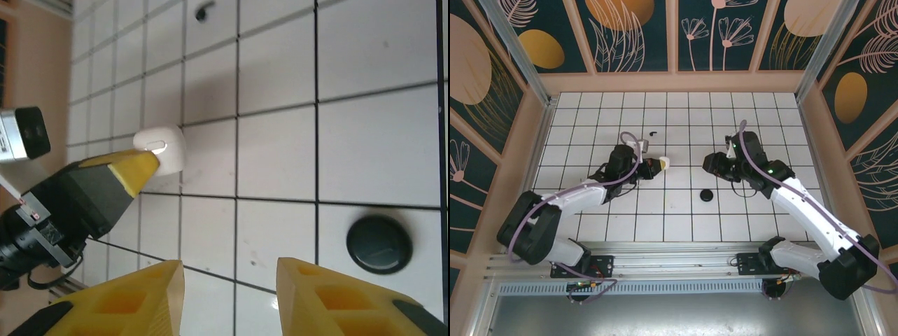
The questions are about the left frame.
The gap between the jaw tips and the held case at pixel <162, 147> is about 0.16 meters.
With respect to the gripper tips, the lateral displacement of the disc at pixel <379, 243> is 0.12 meters right.
